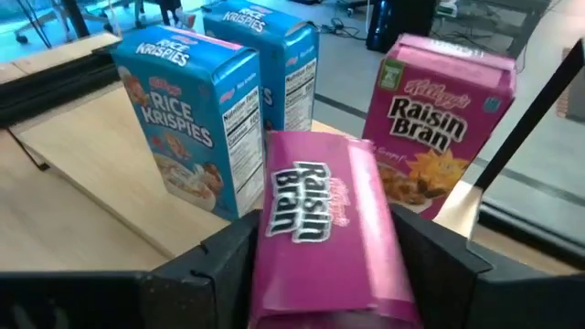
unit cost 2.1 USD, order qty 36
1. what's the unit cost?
2.1 USD
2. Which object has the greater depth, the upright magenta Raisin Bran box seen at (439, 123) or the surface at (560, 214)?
surface at (560, 214)
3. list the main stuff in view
two Rice Krispies boxes, two Raisin Bran boxes, black gripper jaws, light wood surface
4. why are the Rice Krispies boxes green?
they're not, they're blue
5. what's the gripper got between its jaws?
a Raisin Bran box
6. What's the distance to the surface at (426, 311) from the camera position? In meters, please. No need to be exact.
0.08
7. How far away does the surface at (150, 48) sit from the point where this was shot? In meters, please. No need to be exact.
0.15
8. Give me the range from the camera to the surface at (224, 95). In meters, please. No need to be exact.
0.14
